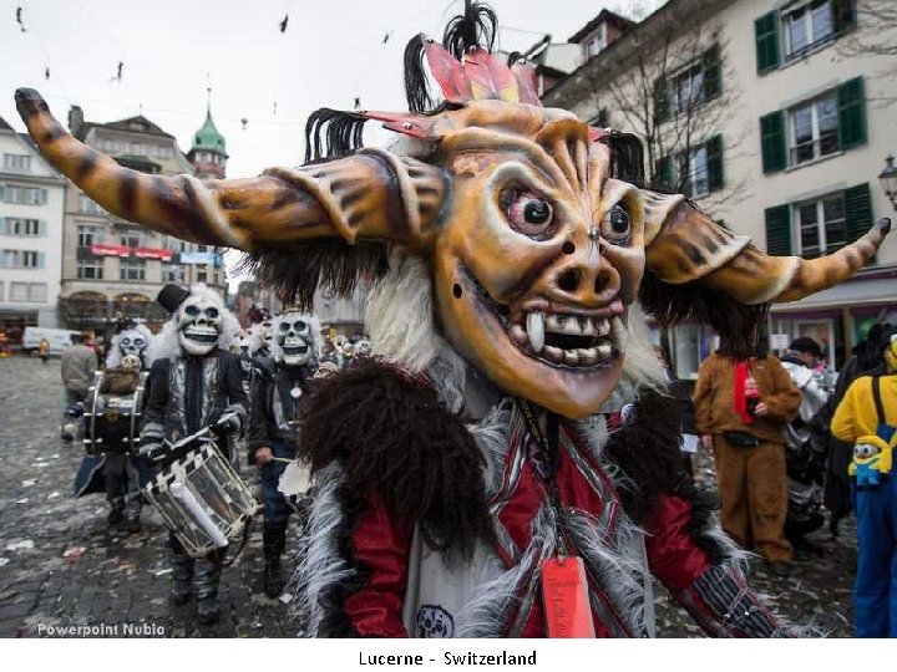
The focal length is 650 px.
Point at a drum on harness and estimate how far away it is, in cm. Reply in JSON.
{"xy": [202, 500], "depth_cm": 227.9}
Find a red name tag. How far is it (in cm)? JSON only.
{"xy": [566, 597], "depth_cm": 108.7}
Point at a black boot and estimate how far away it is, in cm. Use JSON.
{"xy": [273, 556], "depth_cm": 268.4}
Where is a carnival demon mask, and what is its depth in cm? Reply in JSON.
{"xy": [477, 224], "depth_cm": 109.5}
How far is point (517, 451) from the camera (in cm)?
117.0
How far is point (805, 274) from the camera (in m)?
1.261
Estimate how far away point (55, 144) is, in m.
0.973
